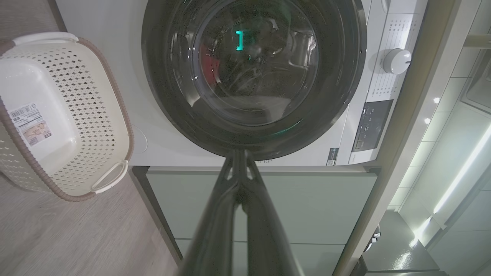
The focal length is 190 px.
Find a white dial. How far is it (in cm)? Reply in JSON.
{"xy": [396, 60], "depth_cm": 41.5}
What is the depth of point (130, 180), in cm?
72.3
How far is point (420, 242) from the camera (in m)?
1.341
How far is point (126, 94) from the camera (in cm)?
50.8
